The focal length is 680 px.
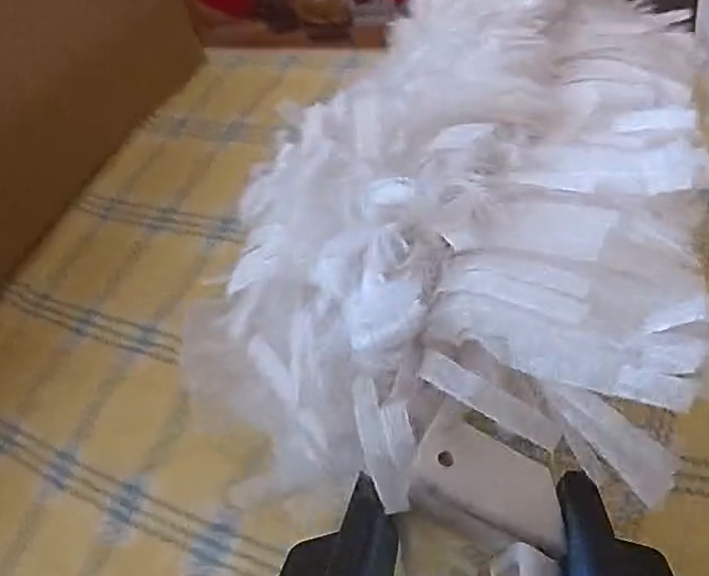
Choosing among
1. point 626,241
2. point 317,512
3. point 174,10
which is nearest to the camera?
point 626,241

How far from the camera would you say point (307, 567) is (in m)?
0.092

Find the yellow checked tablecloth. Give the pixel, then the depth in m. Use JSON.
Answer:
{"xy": [53, 460], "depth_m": 0.180}

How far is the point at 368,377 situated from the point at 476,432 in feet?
0.070

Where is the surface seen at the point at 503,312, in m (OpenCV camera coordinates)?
(0.026, 0.004, 0.115)

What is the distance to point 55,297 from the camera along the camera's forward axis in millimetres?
225

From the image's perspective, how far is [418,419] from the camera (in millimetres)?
116

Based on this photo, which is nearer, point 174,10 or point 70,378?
point 70,378

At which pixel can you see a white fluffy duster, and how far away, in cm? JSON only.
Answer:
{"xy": [493, 218], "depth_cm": 12.2}

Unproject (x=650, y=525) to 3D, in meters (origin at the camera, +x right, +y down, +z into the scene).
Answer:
(0.061, 0.051, 0.127)

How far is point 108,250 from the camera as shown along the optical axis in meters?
0.234

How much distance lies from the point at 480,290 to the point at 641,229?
3.2 cm

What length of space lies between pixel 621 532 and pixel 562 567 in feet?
0.121

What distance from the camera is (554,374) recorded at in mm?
113

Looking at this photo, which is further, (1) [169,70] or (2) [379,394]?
(1) [169,70]

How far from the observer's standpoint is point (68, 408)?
0.627 ft

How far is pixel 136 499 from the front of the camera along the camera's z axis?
6.49 inches

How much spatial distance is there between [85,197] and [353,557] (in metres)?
0.212

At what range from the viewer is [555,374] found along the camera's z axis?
11.3 centimetres
